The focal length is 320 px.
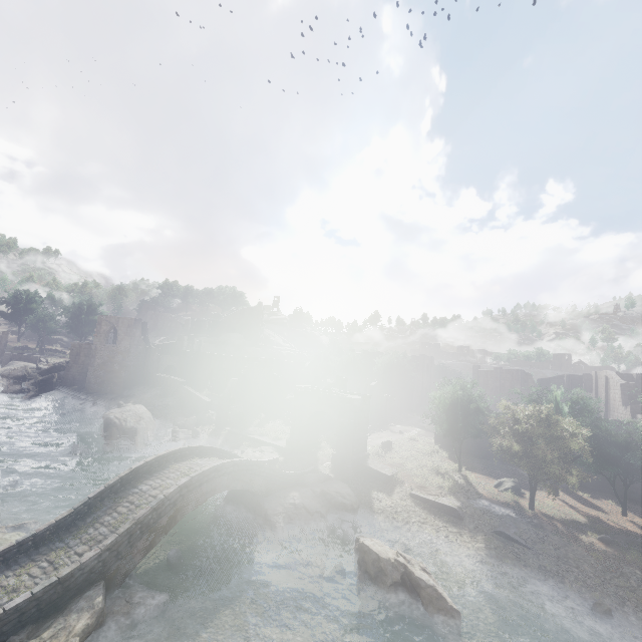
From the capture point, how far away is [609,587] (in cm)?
1803

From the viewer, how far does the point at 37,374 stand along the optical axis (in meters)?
51.2

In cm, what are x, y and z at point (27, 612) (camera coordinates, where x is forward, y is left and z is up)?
(1105, 1010, -1003)

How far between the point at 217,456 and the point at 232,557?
20.5ft

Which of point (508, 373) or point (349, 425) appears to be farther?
point (508, 373)

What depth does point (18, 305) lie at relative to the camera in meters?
79.2

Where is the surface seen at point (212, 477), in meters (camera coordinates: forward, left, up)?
(17.61, 5.97, -8.61)

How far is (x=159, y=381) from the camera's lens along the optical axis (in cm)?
4838

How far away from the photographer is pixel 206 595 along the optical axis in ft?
49.3

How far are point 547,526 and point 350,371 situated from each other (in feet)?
188

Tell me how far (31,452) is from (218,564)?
23.3m

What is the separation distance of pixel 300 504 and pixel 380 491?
24.8 ft

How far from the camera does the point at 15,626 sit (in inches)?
424

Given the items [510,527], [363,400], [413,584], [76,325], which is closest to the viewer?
[413,584]

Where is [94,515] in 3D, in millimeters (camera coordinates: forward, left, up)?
(15609, 11000, -9439)

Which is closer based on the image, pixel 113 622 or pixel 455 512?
pixel 113 622

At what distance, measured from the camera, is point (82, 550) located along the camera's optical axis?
13773 millimetres

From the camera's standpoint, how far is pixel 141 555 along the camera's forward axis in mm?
14352

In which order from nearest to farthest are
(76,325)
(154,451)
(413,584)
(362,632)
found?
(362,632)
(413,584)
(154,451)
(76,325)

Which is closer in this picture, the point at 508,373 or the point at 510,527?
the point at 510,527

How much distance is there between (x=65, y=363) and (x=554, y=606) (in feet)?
218

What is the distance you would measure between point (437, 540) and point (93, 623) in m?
18.9

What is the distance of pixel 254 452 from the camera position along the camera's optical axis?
2916 centimetres
